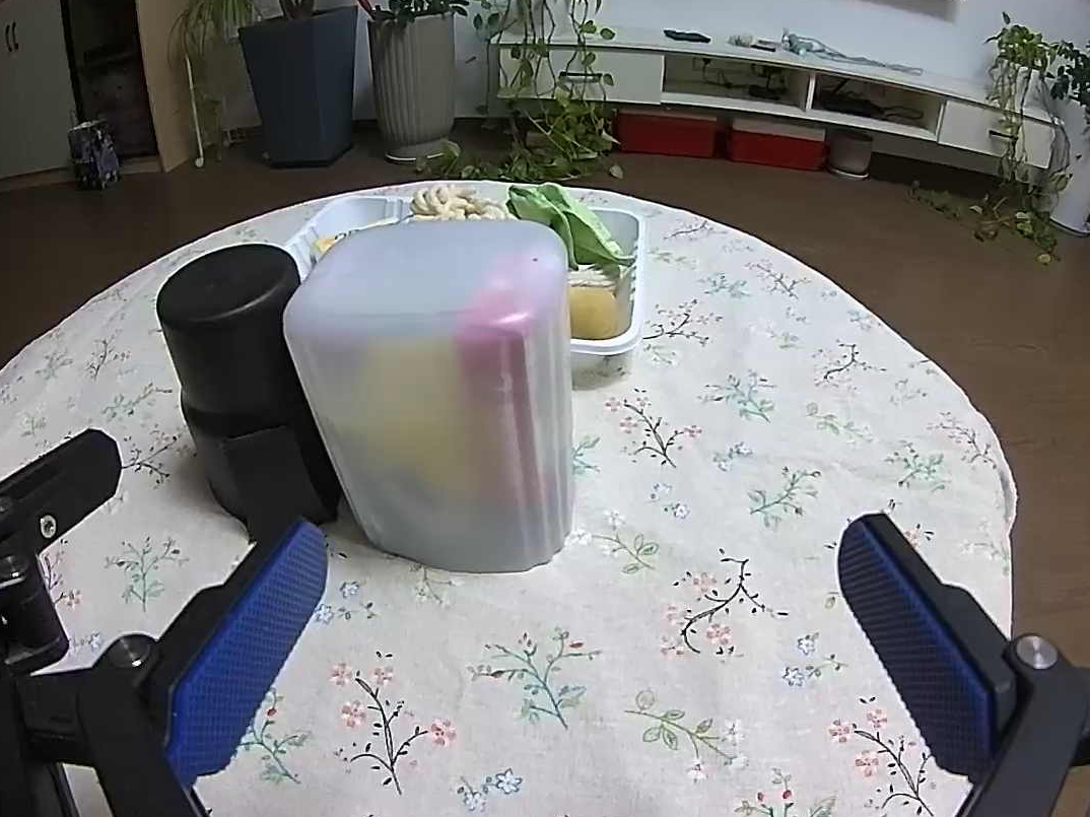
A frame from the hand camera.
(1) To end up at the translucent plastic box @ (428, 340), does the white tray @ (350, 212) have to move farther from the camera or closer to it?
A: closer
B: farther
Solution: A
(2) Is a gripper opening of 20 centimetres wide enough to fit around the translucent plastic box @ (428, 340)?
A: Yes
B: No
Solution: A
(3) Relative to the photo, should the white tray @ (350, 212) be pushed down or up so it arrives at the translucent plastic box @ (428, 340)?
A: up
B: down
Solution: B
